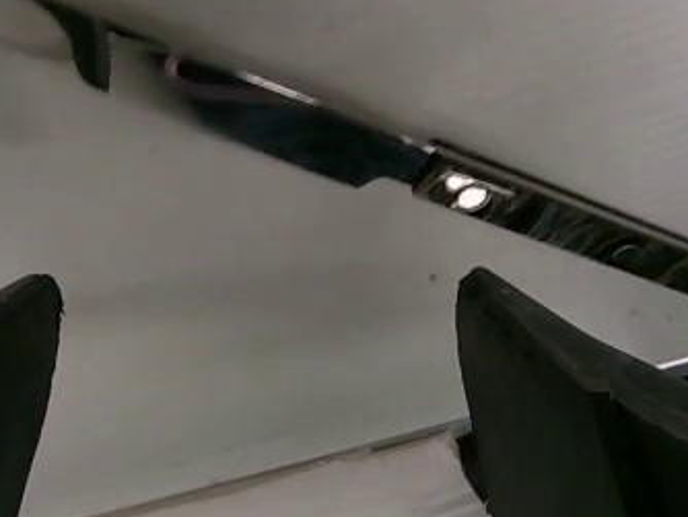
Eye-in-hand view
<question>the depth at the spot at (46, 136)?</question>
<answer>Looks like 16.1 cm.</answer>
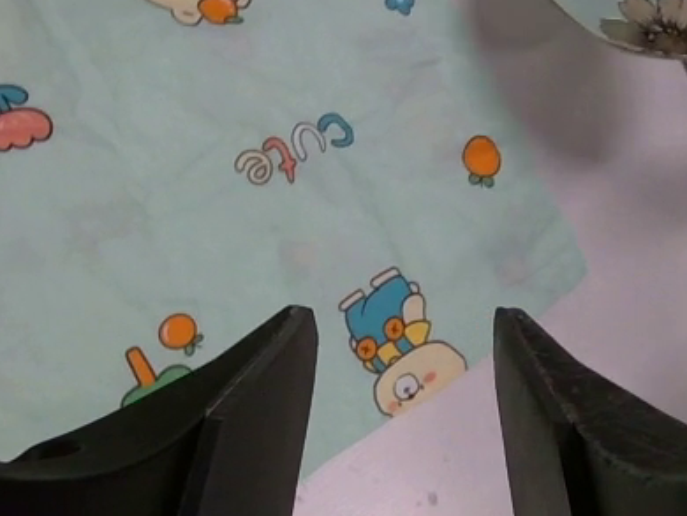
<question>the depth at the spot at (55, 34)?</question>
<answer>Looks like 40.6 cm.</answer>
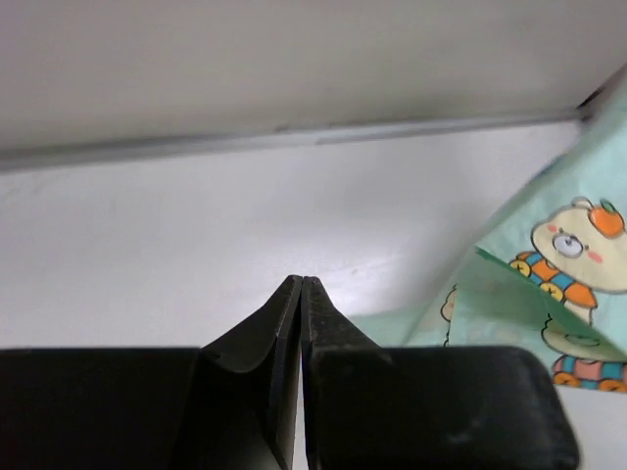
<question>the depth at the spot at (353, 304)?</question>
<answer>Looks like 50.4 cm.</answer>
